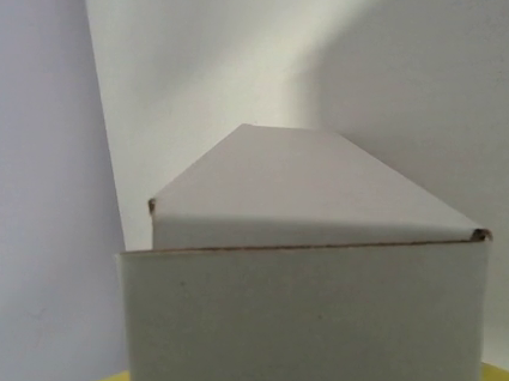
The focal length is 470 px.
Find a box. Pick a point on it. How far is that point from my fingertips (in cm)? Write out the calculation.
Where the fingertips would meet: pixel (299, 366), depth ~ 9.4 cm
Box: pixel (304, 320), depth ~ 5.5 cm
Ahead = object depth - fingertip depth = 5.5 - 9.4 = -3.9 cm
Right of the fingertips ~ 0.0 cm
Down from the fingertips ~ -2.0 cm
Straight-line distance = sqrt(ahead**2 + right**2 + down**2) = sqrt((-3.9)**2 + 0.0**2 + (-2.0)**2) = 4.4 cm
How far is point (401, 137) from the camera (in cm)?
16.5
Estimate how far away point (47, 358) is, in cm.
59.6
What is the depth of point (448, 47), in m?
0.14
